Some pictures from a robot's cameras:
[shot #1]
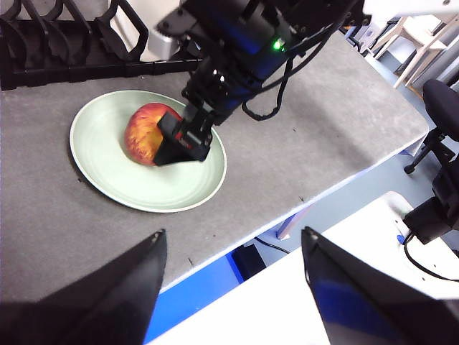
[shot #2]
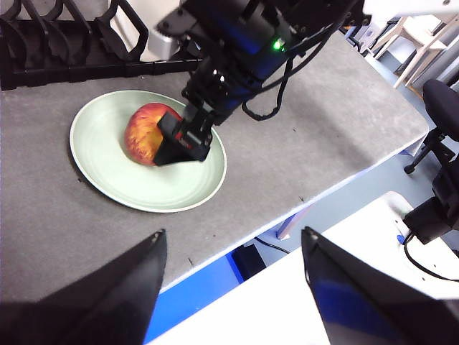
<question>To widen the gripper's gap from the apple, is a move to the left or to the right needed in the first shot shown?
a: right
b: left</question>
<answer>a</answer>
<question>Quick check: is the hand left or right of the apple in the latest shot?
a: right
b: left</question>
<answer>a</answer>
